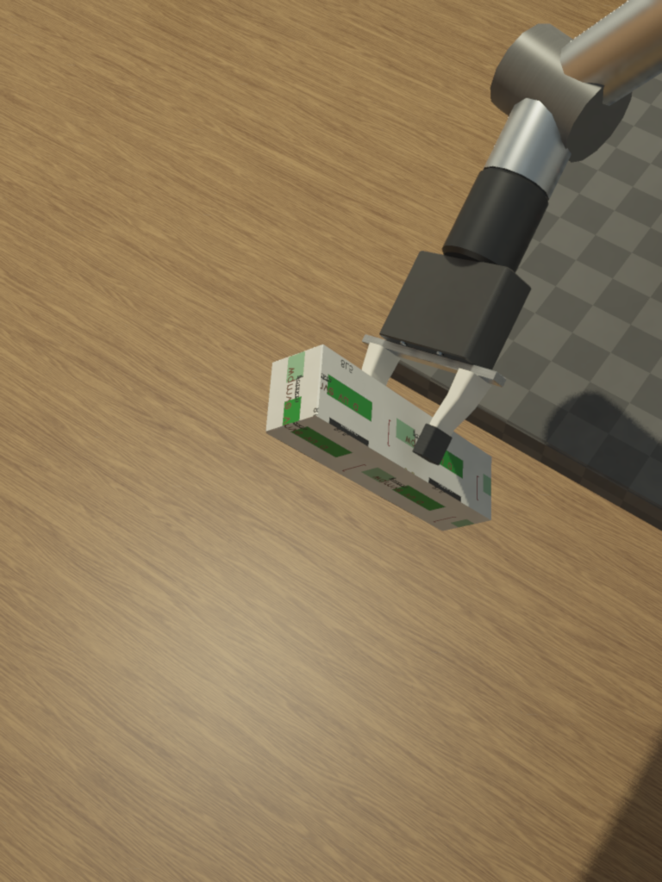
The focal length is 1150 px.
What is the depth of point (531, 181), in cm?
73.9
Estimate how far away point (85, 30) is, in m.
2.36
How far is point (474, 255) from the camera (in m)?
0.73
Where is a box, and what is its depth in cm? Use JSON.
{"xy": [375, 439], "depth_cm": 70.0}
